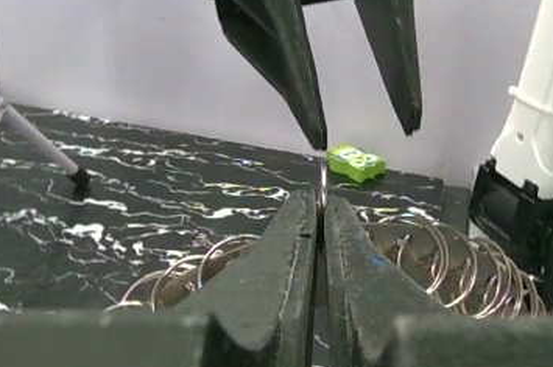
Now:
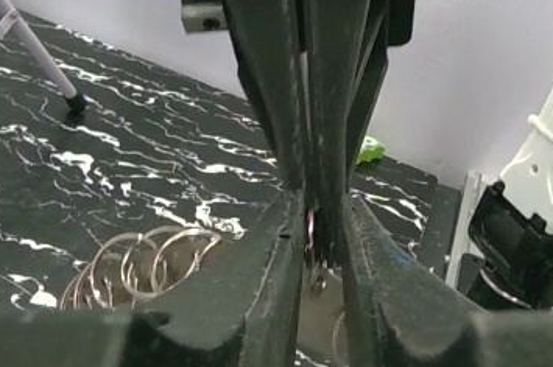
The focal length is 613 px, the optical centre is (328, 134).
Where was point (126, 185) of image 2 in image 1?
[138, 245]
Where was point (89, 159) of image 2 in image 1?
[99, 227]
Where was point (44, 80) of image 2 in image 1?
[47, 163]
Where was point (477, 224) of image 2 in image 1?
[476, 205]
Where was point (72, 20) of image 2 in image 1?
[68, 104]
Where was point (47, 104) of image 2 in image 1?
[53, 185]
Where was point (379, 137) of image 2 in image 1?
[379, 153]
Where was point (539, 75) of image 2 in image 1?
[518, 59]
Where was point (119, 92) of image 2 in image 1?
[120, 160]
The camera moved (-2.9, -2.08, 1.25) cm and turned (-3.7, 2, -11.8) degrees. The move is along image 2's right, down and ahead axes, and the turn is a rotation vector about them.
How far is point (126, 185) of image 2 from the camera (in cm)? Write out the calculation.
Same point in image 1: (138, 245)
Lens distortion: small
Without the rotation = (138, 245) rotated by (3.7, -2, 11.8) degrees = (101, 162)
Disparity in x = 101 − 126 = -25 px
Pixels from centre = 101 − 328 = -227 px
Depth = (focal length × move right − pixels from centre × move ahead) ÷ disparity = (613 × (-2.9) − (-227) × 1.25) ÷ (-25) = (-1777.7 − (-283.75)) ÷ (-25) = -1493.95 ÷ (-25) = 59.8 cm
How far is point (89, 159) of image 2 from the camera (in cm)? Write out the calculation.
Same point in image 1: (99, 227)
Lens distortion: small
Without the rotation = (99, 227) rotated by (3.7, -2, 11.8) degrees = (65, 137)
Disparity in x = 65 − 89 = -24 px
Pixels from centre = 65 − 328 = -263 px
Depth = (focal length × move right − pixels from centre × move ahead) ÷ disparity = (613 × (-2.9) − (-263) × 1.25) ÷ (-24) = (-1777.7 − (-328.75)) ÷ (-24) = -1448.95 ÷ (-24) = 60.4 cm
